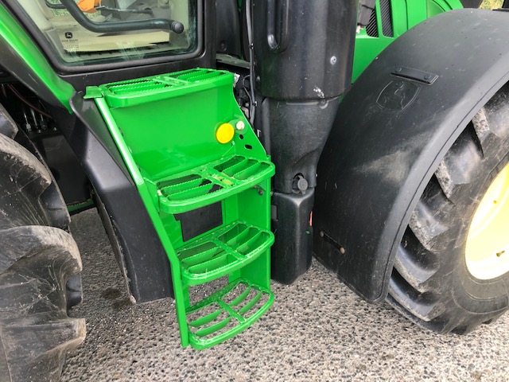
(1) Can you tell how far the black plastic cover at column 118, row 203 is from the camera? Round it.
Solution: 2.0 metres.
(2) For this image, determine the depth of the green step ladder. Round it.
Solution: 2.1 metres.
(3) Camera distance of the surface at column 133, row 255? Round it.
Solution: 2.1 metres.
